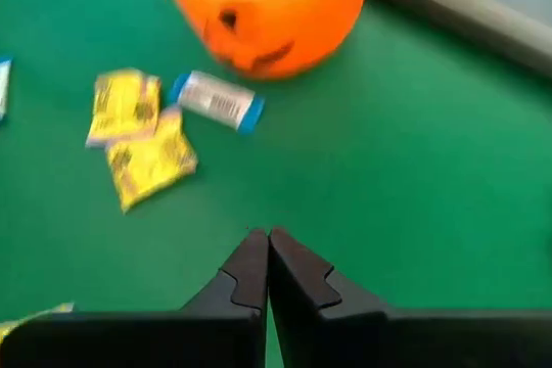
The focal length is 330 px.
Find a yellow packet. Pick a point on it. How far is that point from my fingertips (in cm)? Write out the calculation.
Where the fingertips would meet: pixel (270, 240), depth ≈ 10.9 cm
Yellow packet: pixel (151, 162), depth ≈ 30.8 cm
Ahead = object depth − fingertip depth = 30.8 − 10.9 = 19.9 cm
Right of the fingertips ≈ -9.1 cm
Down from the fingertips ≈ -3.9 cm
Total distance = √(ahead² + right² + down²) = √(19.9² + (-9.1)² + (-3.9)²) = 22.2 cm
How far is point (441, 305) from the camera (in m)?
0.234
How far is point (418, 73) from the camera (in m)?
0.287
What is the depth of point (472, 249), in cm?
24.0
